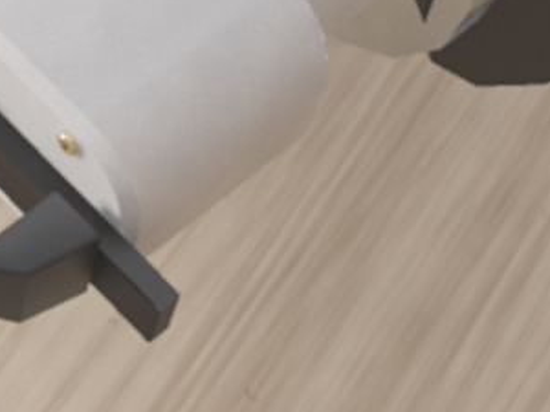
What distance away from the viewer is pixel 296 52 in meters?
0.322

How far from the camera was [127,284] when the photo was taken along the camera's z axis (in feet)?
1.002

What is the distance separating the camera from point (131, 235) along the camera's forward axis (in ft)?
1.019

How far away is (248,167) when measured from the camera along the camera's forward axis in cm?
33.5

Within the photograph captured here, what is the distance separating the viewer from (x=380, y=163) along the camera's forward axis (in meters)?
0.485

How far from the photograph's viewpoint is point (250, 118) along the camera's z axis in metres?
0.317

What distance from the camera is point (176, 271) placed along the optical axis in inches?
18.33

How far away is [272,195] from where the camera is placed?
18.85 inches

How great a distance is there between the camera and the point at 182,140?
0.306 meters
